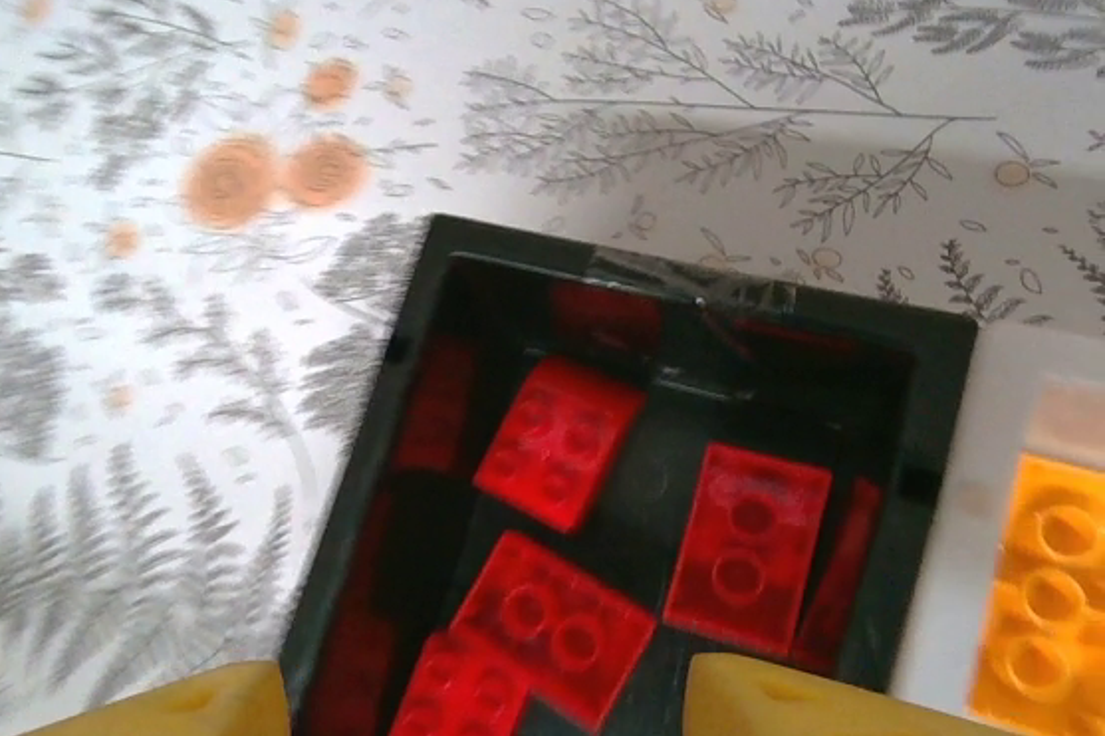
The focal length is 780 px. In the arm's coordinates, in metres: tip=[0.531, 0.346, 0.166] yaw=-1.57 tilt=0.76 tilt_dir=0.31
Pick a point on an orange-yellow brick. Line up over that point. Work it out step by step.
Orange-yellow brick: at (1046, 608)
Where the gripper would land: (609, 649)
Gap right in the image ≈ 0.104 m
Gap up in the image ≈ 0.009 m
Image right, in the arm's axes = (cos(yaw), sin(yaw)) = (cos(-1.57), sin(-1.57)) = (0.001, -1.000)
Image up, in the arm's axes = (-sin(yaw), cos(yaw)) = (1.000, 0.001)
Move = gap right × image right + gap up × image up = 0.104 × (0.001, -1.000) + 0.009 × (1.000, 0.001) = (0.009, -0.104) m
Target = tip + move = (0.531, 0.346) + (0.009, -0.104) = (0.540, 0.242) m
Distance to move = √(0.009² + (-0.104)²) = 0.104 m
Already lined up (within 0.02 m)? 0.104 ≥ 0.02, so no
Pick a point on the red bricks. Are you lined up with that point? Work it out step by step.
Red bricks: at (554, 621)
Where the gripper would land: (609, 649)
Gap right in the image ≈ -0.014 m
Gap up in the image ≈ 0.008 m
Image right, in the arm's axes = (cos(yaw), sin(yaw)) = (cos(-1.57), sin(-1.57)) = (0.001, -1.000)
Image up, in the arm's axes = (-sin(yaw), cos(yaw)) = (1.000, 0.001)
Move = gap right × image right + gap up × image up = -0.014 × (0.001, -1.000) + 0.008 × (1.000, 0.001) = (0.008, 0.014) m
Target = tip + move = (0.531, 0.346) + (0.008, 0.014) = (0.539, 0.360) m
Distance to move = √(0.008² + 0.014²) = 0.016 m
Lined up (within 0.02 m)? 0.016 < 0.02, so yes
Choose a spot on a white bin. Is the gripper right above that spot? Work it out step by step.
White bin: at (1026, 399)
Where the gripper would land: (609, 649)
Gap right in the image ≈ 0.088 m
Gap up in the image ≈ 0.046 m
Image right, in the arm's axes = (cos(yaw), sin(yaw)) = (cos(-1.57), sin(-1.57)) = (0.001, -1.000)
Image up, in the arm's axes = (-sin(yaw), cos(yaw)) = (1.000, 0.001)
Move = gap right × image right + gap up × image up = 0.088 × (0.001, -1.000) + 0.046 × (1.000, 0.001) = (0.046, -0.088) m
Target = tip + move = (0.531, 0.346) + (0.046, -0.088) = (0.577, 0.258) m
Distance to move = √(0.046² + (-0.088)²) = 0.099 m
Lined up (within 0.02 m)? 0.099 ≥ 0.02, so no
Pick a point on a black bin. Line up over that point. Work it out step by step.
Black bin: at (709, 304)
Where the gripper would land: (609, 649)
Gap right in the image ≈ 0.033 m
Gap up in the image ≈ 0.072 m
Image right, in the arm's axes = (cos(yaw), sin(yaw)) = (cos(-1.57), sin(-1.57)) = (0.001, -1.000)
Image up, in the arm's axes = (-sin(yaw), cos(yaw)) = (1.000, 0.001)
Move = gap right × image right + gap up × image up = 0.033 × (0.001, -1.000) + 0.072 × (1.000, 0.001) = (0.072, -0.033) m
Target = tip + move = (0.531, 0.346) + (0.072, -0.033) = (0.603, 0.313) m
Distance to move = √(0.072² + (-0.033)²) = 0.079 m
Already lined up (within 0.02 m)? 0.079 ≥ 0.02, so no
